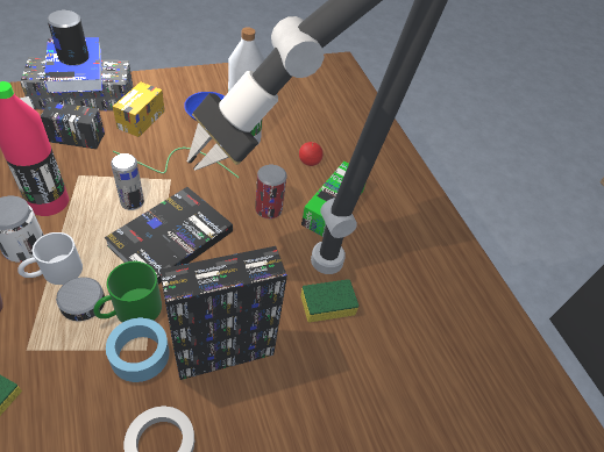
The distance from the camera to the bottle near (28, 152) comes out to 1020 mm.
Along the camera's viewing axis, the can near (127, 181) is 1121 mm out.
The depth at the spot at (63, 62) is 1305 mm.
